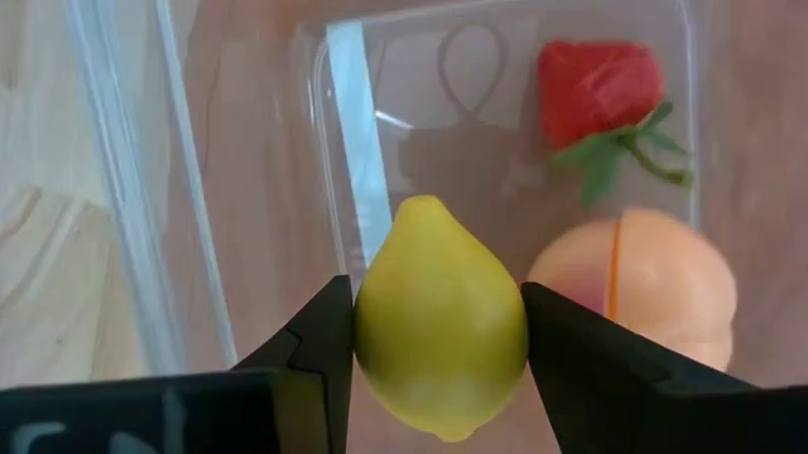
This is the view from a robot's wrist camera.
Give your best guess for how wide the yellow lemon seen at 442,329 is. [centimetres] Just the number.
4.3
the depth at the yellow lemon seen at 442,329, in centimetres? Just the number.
8.4
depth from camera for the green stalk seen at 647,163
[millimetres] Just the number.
131
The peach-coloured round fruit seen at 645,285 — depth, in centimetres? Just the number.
10.1
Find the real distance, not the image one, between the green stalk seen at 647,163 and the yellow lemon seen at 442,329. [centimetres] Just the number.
9.5
